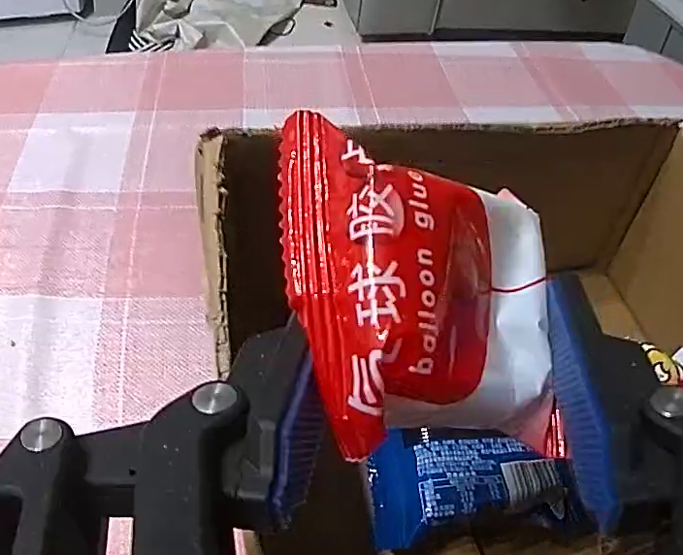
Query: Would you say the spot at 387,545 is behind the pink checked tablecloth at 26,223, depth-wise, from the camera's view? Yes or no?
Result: No.
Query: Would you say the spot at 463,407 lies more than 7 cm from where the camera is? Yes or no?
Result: Yes.
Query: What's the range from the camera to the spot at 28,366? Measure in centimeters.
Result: 32.0 cm.
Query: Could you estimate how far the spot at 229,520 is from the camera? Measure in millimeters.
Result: 75 mm.
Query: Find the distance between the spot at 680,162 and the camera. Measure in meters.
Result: 0.288 m.
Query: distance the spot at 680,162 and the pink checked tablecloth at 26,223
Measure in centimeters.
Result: 42.6 cm.
